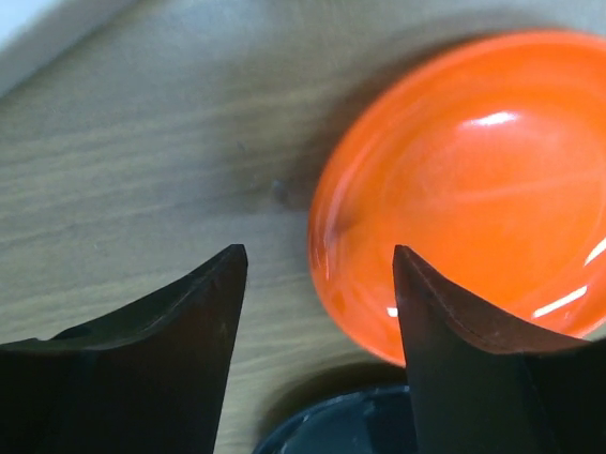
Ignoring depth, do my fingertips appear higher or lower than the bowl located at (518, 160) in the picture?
Lower
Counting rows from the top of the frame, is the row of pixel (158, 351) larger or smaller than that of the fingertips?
Larger
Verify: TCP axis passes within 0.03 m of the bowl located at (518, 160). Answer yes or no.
No
